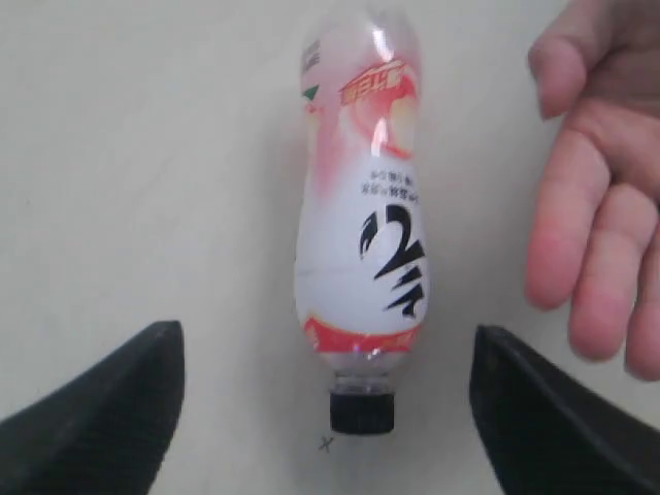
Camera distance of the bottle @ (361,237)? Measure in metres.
0.224 m
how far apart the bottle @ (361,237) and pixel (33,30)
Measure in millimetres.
291 mm
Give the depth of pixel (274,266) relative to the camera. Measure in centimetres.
29.6 cm
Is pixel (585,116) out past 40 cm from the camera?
Nope
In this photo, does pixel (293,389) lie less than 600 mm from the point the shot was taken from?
Yep
